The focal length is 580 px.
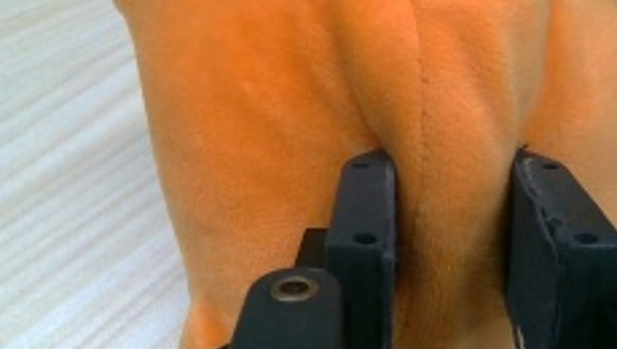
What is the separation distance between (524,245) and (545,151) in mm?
24

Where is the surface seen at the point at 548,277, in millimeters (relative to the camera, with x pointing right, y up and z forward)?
(30, -13, 69)

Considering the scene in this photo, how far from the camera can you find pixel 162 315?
0.172 meters

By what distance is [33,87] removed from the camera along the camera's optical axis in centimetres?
23.8

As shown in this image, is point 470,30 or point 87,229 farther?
point 87,229

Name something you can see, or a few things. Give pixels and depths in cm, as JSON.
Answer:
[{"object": "orange plush toy", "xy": [395, 68], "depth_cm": 8.7}]

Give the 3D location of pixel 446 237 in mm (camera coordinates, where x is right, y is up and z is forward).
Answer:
(21, -10, 87)

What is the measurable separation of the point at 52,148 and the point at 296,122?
14.7 centimetres

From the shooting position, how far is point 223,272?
105mm

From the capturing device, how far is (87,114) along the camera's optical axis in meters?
0.226

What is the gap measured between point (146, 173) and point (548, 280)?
0.527ft

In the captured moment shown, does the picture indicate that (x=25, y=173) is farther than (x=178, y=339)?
Yes

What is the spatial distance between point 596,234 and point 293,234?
5.1 centimetres

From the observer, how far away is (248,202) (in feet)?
0.332

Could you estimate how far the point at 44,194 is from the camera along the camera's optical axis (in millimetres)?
203

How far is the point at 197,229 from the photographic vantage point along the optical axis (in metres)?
0.105

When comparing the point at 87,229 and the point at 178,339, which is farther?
the point at 87,229

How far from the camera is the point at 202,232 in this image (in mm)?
105
